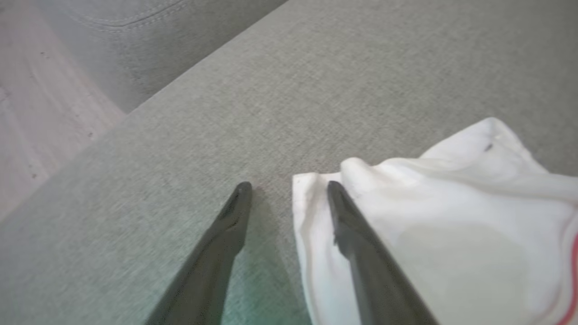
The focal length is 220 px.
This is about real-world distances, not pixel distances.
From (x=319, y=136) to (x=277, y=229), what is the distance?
50mm

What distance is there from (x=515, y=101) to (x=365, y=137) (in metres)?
0.084

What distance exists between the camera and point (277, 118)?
116 mm

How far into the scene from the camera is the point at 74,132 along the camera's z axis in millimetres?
529

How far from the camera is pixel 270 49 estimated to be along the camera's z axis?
13.6cm

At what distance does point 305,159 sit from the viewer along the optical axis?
4.23 inches

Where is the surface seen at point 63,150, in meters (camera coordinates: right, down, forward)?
(-0.549, -0.049, 0.514)

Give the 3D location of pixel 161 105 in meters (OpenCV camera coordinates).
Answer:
(-0.076, -0.039, 0.131)

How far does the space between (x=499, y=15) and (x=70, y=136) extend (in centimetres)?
78.2

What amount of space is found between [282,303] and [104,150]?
0.128 m

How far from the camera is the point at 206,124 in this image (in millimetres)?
120

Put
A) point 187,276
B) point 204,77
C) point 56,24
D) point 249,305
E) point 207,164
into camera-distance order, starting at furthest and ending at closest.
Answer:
point 56,24, point 204,77, point 207,164, point 249,305, point 187,276

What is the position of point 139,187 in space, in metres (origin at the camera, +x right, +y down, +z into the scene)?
(-0.076, 0.008, 0.110)

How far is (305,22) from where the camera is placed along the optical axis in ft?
0.467

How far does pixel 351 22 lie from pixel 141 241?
6.73 inches

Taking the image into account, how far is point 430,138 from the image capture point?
0.107 metres

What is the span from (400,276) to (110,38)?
11.24 inches

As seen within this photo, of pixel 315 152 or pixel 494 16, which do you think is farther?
pixel 494 16

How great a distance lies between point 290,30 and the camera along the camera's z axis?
0.461 ft

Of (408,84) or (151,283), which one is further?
(408,84)

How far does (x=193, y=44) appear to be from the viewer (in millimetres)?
222

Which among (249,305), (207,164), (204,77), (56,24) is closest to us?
(249,305)

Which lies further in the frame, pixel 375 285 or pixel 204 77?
pixel 204 77
